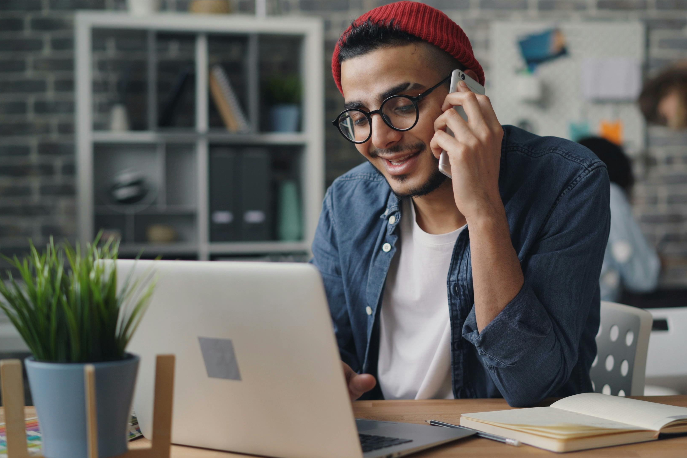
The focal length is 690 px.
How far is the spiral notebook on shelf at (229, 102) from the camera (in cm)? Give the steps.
Opposite edges: (211, 66), (242, 132)
True size across the line of sight: about 33.1 cm
Size in the image = sqrt((242 - 211)^2 + (132 - 66)^2) = 73 px
Distance = focal length * true size / size in the image = 690 * 33.1 / 73 = 312.9 cm
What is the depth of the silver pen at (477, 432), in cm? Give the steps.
Opposite edges: (427, 420), (521, 444)
True size across the line of sight: about 12.1 cm
Size in the image = sqrt((521 - 427)^2 + (444 - 420)^2) = 97 px
Distance = focal length * true size / size in the image = 690 * 12.1 / 97 = 86.1 cm
